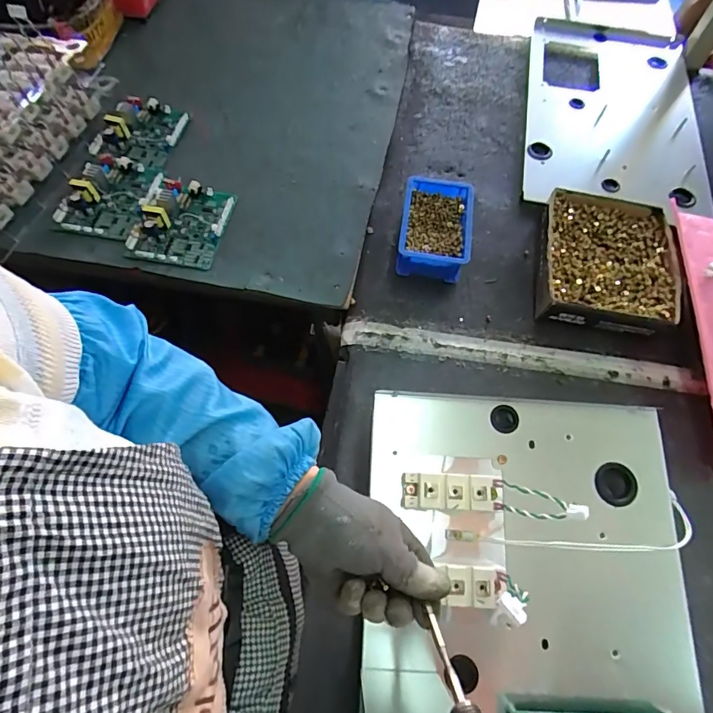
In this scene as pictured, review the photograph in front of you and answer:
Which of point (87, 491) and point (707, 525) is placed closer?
point (87, 491)

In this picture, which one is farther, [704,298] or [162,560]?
[704,298]

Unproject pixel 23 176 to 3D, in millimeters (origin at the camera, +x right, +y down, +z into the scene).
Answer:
(-534, -290, 705)

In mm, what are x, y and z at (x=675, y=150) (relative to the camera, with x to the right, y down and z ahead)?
(565, -364, 778)

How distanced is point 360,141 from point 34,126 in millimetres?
544

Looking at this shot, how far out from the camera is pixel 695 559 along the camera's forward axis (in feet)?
1.625

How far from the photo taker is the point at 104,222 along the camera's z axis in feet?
2.274

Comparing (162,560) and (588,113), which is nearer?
(162,560)

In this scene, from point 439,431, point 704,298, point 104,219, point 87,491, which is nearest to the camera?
point 87,491

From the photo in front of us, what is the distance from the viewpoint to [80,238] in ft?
2.244

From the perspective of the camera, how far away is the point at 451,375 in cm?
58.4

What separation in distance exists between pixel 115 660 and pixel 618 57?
1248 mm

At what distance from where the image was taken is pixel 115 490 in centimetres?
20.0

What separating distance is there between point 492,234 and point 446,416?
0.369 metres

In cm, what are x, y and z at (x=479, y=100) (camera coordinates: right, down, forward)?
(23.6, -49.3, 84.5)

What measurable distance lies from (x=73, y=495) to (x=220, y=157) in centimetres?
69.2

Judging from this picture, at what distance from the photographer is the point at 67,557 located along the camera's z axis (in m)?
0.173

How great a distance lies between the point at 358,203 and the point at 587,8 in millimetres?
1200

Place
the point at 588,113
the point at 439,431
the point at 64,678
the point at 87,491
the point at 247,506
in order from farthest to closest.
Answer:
the point at 588,113 > the point at 439,431 > the point at 247,506 > the point at 87,491 > the point at 64,678

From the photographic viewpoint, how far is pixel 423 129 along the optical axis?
79.7 centimetres

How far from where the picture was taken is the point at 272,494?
13.13 inches

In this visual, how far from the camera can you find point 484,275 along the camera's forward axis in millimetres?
662

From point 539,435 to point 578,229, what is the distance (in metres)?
0.370
